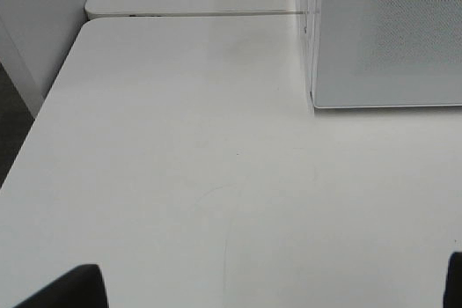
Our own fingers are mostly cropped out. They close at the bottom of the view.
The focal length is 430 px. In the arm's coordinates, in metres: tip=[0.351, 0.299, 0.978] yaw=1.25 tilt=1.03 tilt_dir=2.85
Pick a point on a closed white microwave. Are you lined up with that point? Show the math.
Closed white microwave: at (429, 53)
Going straight down, the gripper lands: below the image
Gap right in the image ≈ 0.162 m
Gap up in the image ≈ 0.364 m
Image right, in the arm's axes = (cos(yaw), sin(yaw)) = (cos(1.25), sin(1.25)) = (0.315, 0.949)
Image up, in the arm's axes = (-sin(yaw), cos(yaw)) = (-0.949, 0.315)
Move = gap right × image right + gap up × image up = 0.162 × (0.315, 0.949) + 0.364 × (-0.949, 0.315) = (-0.294, 0.268) m
New position = tip + move = (0.351, 0.299) + (-0.294, 0.268) = (0.057, 0.567) m
Distance to move = √((-0.294)² + 0.268²) = 0.398 m
Lined up (within 0.02 m)? 0.398 ≥ 0.02, so no
